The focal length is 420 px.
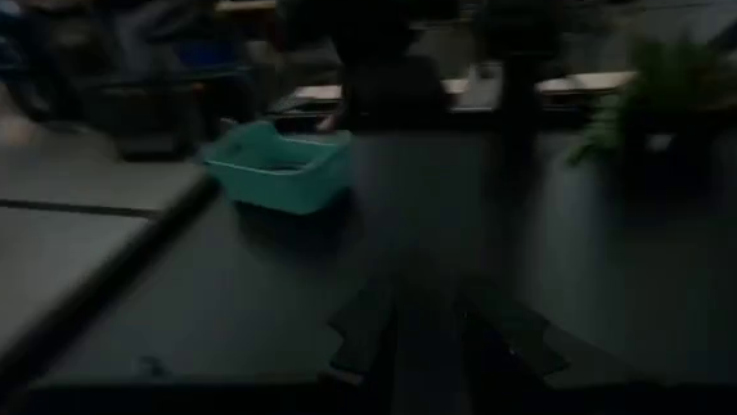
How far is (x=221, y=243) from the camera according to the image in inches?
16.85

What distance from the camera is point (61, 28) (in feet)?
9.772

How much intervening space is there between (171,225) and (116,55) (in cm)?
319.5

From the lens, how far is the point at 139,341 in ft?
1.108

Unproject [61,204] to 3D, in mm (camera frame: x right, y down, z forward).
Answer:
(-1774, -14, 2437)

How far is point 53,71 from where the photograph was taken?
10.213ft

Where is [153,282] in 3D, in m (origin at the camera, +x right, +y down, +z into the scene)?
(-0.203, 0.071, 0.396)

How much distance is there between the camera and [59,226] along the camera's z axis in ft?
7.310

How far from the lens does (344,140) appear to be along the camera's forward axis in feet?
1.486

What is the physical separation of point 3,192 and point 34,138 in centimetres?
96.6

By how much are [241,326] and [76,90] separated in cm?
366.4

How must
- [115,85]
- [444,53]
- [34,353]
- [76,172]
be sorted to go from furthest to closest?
[444,53] > [76,172] > [115,85] > [34,353]

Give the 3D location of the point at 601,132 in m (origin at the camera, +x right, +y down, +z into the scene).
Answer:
(0.259, -0.083, 0.455)

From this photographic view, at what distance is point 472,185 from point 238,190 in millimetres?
256

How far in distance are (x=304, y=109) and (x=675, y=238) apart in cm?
51.9

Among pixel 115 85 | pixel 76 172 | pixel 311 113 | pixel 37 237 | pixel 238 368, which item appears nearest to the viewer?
pixel 238 368

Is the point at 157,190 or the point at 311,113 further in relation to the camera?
the point at 157,190

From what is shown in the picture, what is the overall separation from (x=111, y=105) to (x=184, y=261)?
105.05 inches

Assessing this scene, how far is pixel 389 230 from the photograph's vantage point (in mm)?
398

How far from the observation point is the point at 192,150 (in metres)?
2.679

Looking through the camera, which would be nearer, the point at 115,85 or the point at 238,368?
the point at 238,368

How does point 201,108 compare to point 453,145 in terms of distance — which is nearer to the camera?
point 453,145

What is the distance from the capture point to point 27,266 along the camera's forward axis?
6.457 feet
